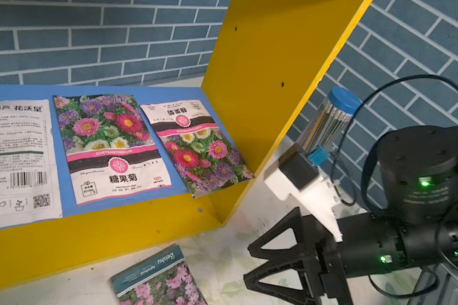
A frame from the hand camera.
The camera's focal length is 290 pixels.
The range from the camera to the mixed-flower packet seen at (112, 154) is 36.5 centimetres.
The physical width of the mixed-flower packet seen at (112, 154) comes out to 10.8 centimetres.
